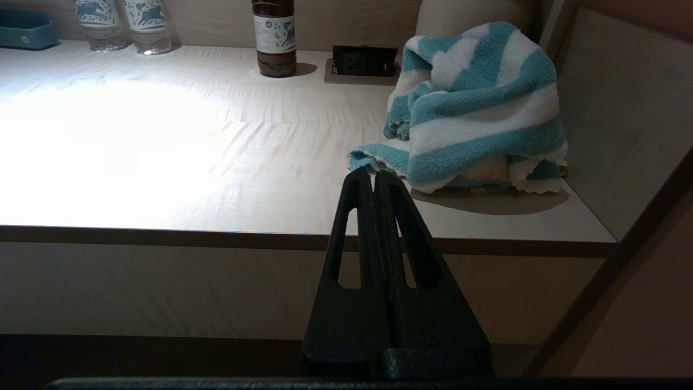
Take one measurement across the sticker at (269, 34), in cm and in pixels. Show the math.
Actual size ≈ 6.0 cm
Edges: (255, 34), (294, 34)
Apparent size = 294 − 255 = 39 px
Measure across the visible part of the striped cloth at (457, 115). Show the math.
Actual size ≈ 15.2 cm
Edges: (457, 186), (458, 36)
Apparent size = √((458 − 457)² + (186 − 36)²) = 150 px
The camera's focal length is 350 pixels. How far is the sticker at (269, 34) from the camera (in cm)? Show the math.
Distance = focal length × actual size / apparent size = 350 × 6.0 / 39 = 53.8 cm
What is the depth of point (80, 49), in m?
0.653
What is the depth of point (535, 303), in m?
0.356
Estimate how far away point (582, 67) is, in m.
0.348
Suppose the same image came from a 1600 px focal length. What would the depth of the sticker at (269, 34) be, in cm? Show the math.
Distance = focal length × actual size / apparent size = 1600 × 6.0 / 39 = 246.2 cm
